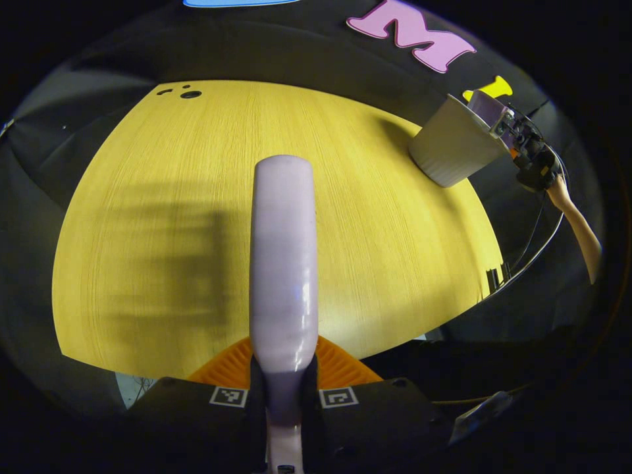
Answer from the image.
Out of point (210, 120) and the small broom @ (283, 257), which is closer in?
The small broom @ (283, 257) is nearer.
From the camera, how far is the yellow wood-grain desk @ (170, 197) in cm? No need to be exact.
Depth: 23 centimeters.
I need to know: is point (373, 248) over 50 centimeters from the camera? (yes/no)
no
